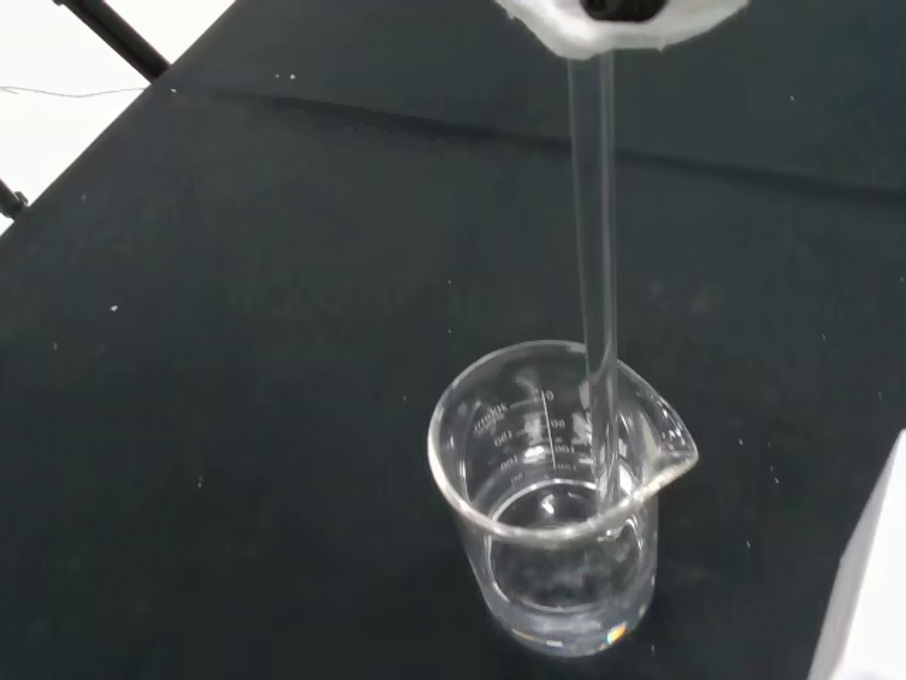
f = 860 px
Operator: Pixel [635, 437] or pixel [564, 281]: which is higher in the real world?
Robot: Pixel [635, 437] is higher.
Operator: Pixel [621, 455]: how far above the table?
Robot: It's 0.055 m up.
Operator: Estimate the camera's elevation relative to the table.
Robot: It's 0.313 m up.
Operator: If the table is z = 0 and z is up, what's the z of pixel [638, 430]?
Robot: It's 0.080 m up.
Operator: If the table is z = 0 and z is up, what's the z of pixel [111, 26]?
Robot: Its height is 0.025 m.
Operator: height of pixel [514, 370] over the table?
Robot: Its height is 0.090 m.
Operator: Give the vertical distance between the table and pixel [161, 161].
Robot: Its height is 0.000 m.
